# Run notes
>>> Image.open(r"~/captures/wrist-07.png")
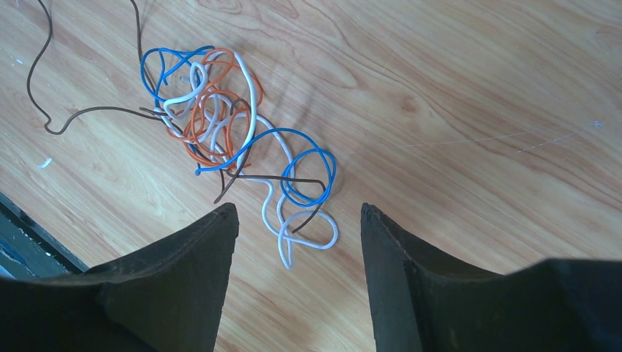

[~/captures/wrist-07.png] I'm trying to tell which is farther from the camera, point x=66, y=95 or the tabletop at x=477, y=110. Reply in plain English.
Measured from the camera, the farther of point x=66, y=95 and the tabletop at x=477, y=110 is point x=66, y=95.
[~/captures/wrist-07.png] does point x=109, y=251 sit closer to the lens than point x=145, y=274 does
no
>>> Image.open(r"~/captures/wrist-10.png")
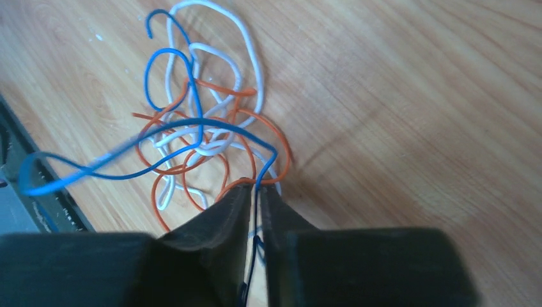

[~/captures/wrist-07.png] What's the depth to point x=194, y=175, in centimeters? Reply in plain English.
The photo places point x=194, y=175 at a depth of 25.6 centimeters.
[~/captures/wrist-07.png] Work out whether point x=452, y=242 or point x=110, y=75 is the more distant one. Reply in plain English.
Comparing point x=110, y=75 and point x=452, y=242, the more distant object is point x=110, y=75.
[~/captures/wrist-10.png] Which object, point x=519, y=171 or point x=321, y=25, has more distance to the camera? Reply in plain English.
Checking point x=519, y=171 against point x=321, y=25, the farther from the camera turns out to be point x=321, y=25.
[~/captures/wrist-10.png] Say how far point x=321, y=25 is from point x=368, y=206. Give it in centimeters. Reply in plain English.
The 3D distance between point x=321, y=25 and point x=368, y=206 comes to 8.1 centimeters.
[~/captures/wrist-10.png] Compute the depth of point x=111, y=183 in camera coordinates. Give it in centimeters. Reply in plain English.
Point x=111, y=183 sits 25.7 centimeters from the camera.
